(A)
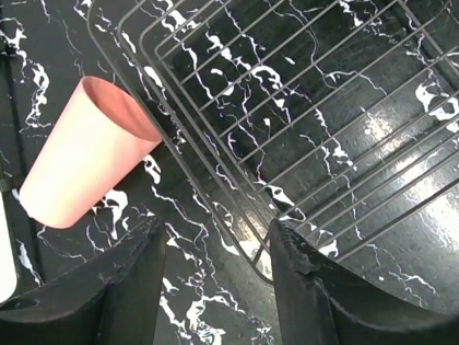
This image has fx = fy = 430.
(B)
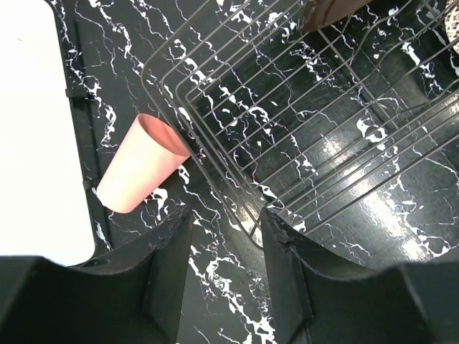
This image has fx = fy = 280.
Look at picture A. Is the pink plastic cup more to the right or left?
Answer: left
